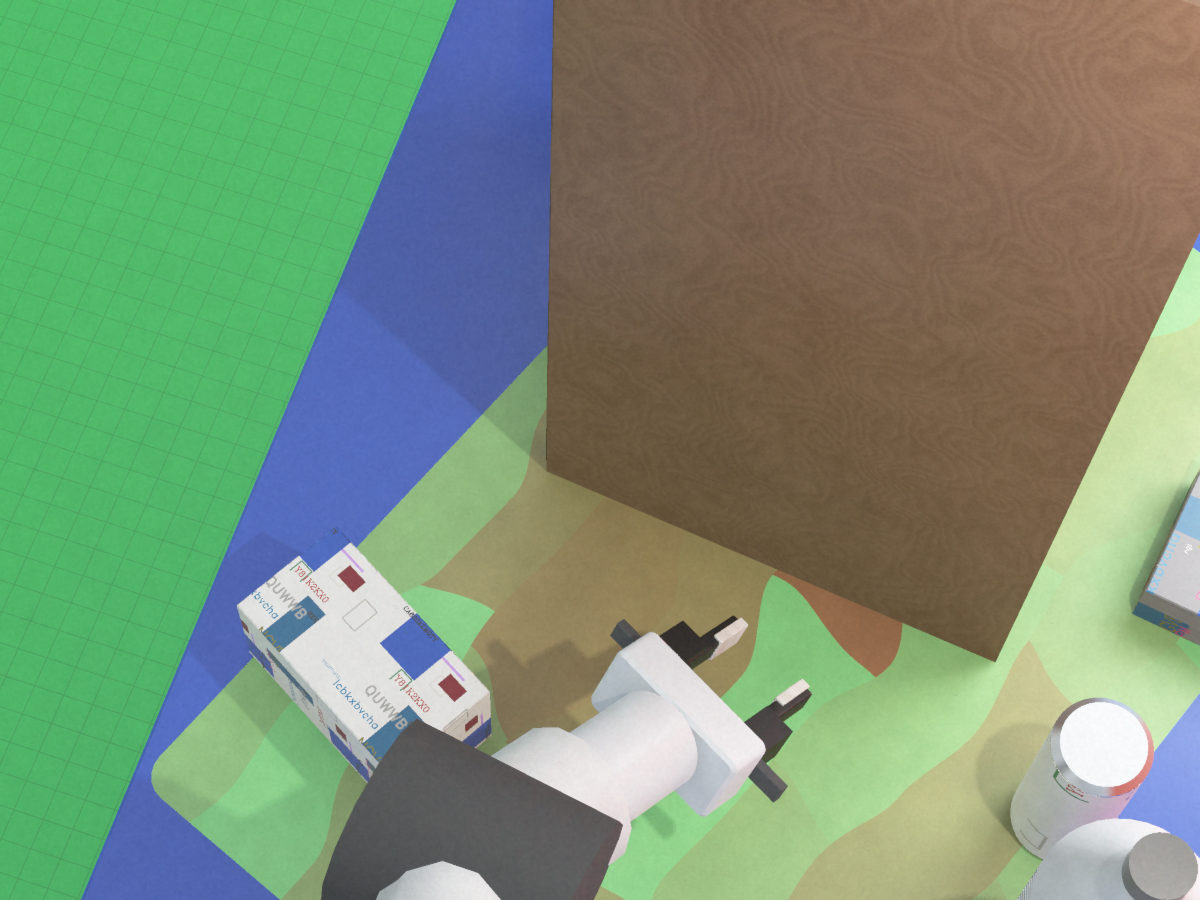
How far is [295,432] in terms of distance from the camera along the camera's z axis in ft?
5.161

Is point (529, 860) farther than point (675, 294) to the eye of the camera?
No

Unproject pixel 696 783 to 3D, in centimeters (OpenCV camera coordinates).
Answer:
(4.8, 16.6, 133.8)

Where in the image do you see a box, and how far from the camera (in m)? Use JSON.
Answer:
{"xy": [359, 655], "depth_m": 1.437}

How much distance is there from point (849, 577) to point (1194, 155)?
53.1 cm

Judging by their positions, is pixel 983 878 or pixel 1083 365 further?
pixel 983 878

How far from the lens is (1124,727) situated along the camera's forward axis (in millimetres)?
1370

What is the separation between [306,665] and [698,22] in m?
0.493

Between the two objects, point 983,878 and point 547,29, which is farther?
point 547,29

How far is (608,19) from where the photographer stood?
111.3 cm

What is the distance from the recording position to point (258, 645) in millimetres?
1476

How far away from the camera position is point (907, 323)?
1228mm

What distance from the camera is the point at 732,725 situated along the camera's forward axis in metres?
1.332

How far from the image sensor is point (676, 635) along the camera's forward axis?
1376 mm

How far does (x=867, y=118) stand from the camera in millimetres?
1094

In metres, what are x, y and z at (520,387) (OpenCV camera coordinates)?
(-0.047, -0.037, 1.588)

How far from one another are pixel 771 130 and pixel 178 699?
556 millimetres

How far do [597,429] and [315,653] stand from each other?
0.199m
